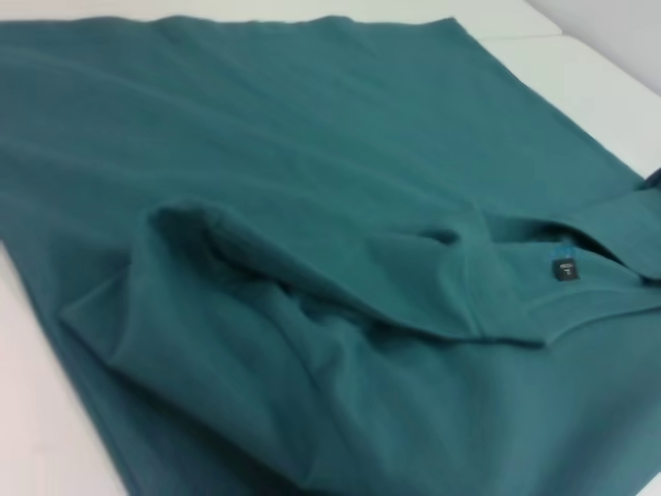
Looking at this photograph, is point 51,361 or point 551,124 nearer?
point 51,361

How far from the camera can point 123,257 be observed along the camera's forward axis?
0.29 m

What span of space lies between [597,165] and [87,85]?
0.41 metres

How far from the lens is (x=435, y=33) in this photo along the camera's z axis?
2.114 ft

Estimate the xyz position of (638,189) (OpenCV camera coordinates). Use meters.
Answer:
(0.262, -0.052, 0.528)

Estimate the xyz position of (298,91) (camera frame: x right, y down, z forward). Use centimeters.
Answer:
(-1.8, -11.8, 46.1)

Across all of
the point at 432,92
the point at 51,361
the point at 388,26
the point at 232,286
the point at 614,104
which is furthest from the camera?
the point at 614,104

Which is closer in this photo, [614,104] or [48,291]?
[48,291]

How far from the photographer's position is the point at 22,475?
21.1cm

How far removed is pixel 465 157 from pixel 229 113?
7.16 inches

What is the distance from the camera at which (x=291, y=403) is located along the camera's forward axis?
0.25m

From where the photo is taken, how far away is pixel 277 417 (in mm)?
248

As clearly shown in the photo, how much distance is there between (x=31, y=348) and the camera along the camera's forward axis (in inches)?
9.62

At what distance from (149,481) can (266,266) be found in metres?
0.11

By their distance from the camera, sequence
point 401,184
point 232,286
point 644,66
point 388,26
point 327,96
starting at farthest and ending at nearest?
point 644,66 → point 388,26 → point 327,96 → point 401,184 → point 232,286

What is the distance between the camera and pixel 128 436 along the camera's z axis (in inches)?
9.10

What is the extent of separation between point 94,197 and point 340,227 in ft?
0.43

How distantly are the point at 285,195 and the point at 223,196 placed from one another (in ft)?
0.12

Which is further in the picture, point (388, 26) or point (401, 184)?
point (388, 26)

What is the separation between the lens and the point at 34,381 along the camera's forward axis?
0.773 ft

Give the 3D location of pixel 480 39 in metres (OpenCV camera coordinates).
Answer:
(0.172, -0.234, 0.698)

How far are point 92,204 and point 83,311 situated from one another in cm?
6.8

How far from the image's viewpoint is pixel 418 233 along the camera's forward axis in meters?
0.38
